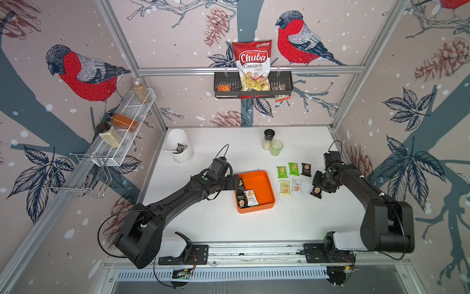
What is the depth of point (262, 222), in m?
0.848
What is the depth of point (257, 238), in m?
0.821
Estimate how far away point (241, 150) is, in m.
1.096
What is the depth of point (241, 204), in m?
0.854
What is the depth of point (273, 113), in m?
1.219
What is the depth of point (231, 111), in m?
1.202
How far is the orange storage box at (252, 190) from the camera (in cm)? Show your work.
Endpoints: (234, 194), (271, 187)
Real size ≈ 19.8 cm
Size in pixels = √((271 − 234)² + (194 − 187)²) = 38 px
Focal length ≈ 180 px
Depth = focal length × real size ÷ size in pixels = 180 × 19.8 ÷ 38 = 93.8 cm
